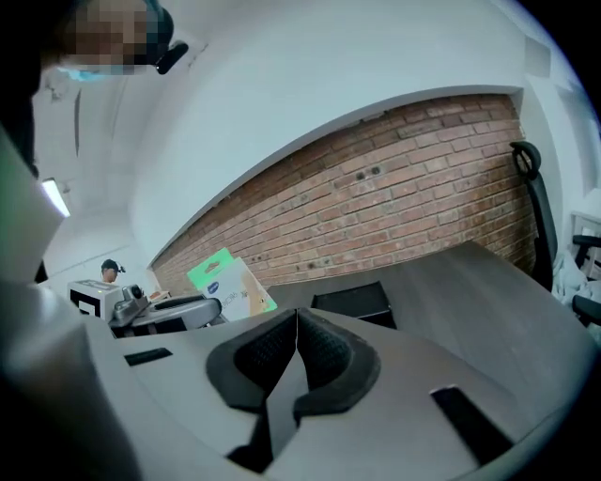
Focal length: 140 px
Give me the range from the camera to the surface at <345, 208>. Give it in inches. Roughly 25.3 in.
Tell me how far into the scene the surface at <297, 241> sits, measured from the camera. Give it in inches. Roughly 31.0 in.
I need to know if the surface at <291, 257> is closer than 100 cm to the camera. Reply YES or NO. YES.
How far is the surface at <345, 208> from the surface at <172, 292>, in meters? Roughly 3.217 m.
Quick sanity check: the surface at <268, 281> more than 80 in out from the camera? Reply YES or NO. NO.
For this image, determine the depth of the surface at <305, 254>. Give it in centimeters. Roughly 78.5 cm.
